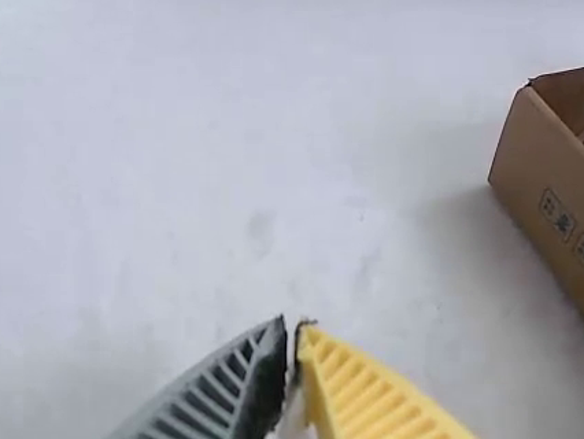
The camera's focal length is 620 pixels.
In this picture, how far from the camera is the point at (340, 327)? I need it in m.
The camera is 0.247 metres from the point at (340, 327).

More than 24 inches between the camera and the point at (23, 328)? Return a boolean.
false

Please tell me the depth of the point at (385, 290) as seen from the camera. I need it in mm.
It's about 259 millimetres away.

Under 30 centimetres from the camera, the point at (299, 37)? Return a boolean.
false

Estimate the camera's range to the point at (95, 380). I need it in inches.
Around 9.0 inches.

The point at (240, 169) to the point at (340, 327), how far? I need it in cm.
My estimate is 9.4 centimetres.

